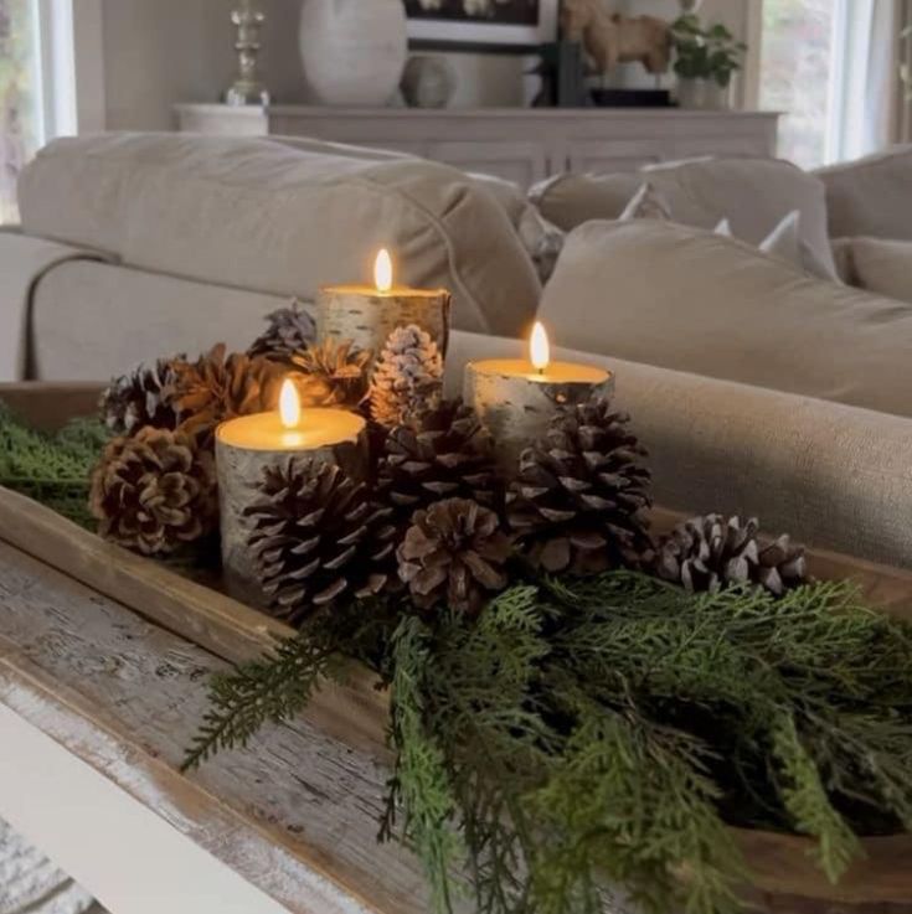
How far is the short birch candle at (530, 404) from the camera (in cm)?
111.7
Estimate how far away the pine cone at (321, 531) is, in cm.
103.4
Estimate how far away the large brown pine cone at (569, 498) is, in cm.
104.4
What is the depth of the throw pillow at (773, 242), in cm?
235.1
